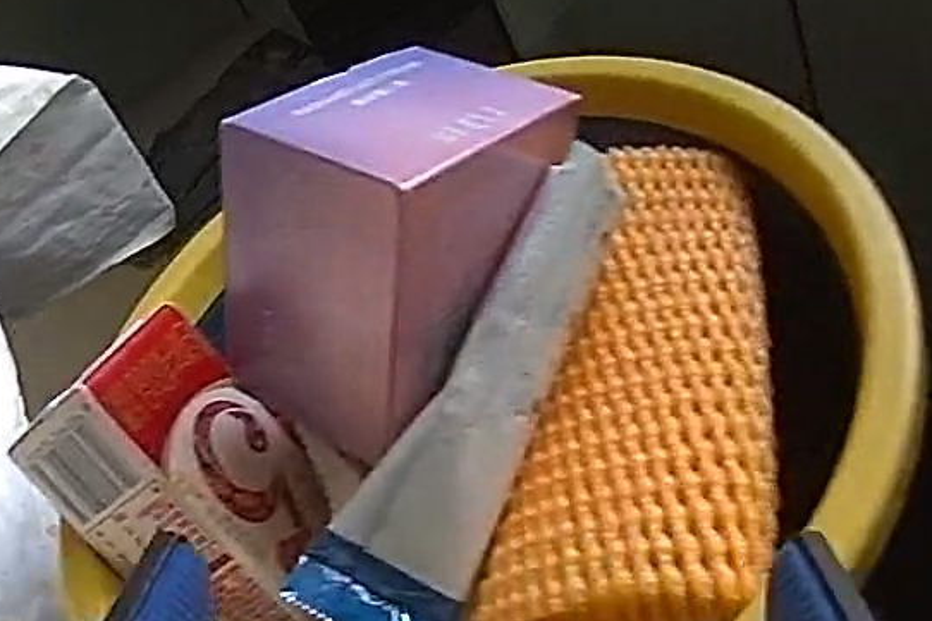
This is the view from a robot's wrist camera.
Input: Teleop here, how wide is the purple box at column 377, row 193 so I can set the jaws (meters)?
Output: 0.070 m
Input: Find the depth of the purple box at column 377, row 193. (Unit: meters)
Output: 0.222 m
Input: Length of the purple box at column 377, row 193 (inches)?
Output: 4.0 in
